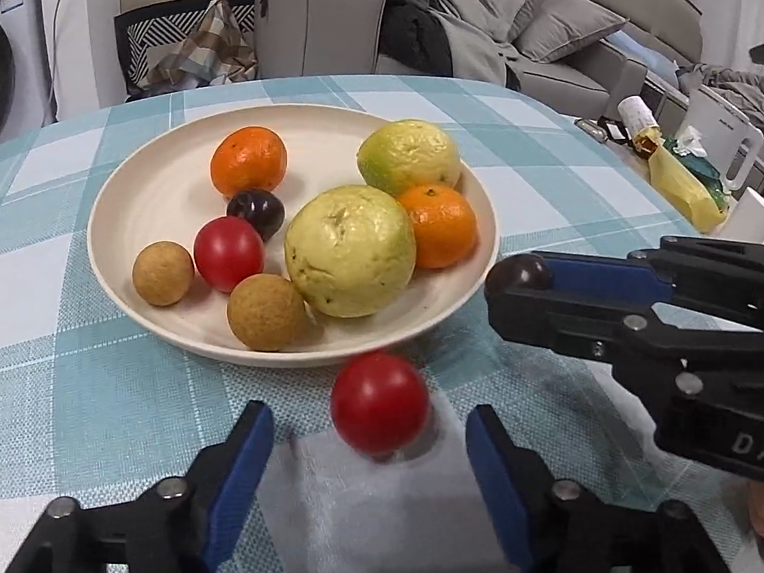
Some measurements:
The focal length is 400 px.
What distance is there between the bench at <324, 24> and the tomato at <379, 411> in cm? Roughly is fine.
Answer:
They're about 88 cm apart.
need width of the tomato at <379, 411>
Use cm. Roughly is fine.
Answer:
roughly 3 cm
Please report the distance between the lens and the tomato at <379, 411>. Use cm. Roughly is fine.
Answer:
Maybe 11 cm.
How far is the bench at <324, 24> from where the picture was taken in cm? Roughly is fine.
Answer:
Somewhere near 70 cm.
